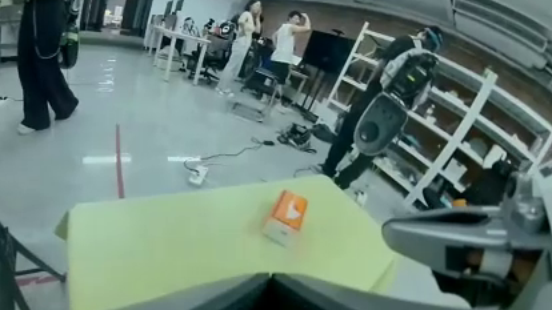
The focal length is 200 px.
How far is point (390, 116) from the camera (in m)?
1.279
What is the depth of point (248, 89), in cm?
398.9
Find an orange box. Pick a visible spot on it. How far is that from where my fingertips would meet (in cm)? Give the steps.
Where the fingertips would meet: at (281, 266), depth ~ 11.0 cm
Orange box: at (283, 225), depth ~ 50.5 cm
Ahead = object depth - fingertip depth = 50.5 - 11.0 = 39.5 cm
Right of the fingertips ~ 3.2 cm
Down from the fingertips ~ 7.9 cm
Straight-line distance = sqrt(ahead**2 + right**2 + down**2) = sqrt(39.5**2 + 3.2**2 + 7.9**2) = 40.4 cm
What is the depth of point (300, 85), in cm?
414.6
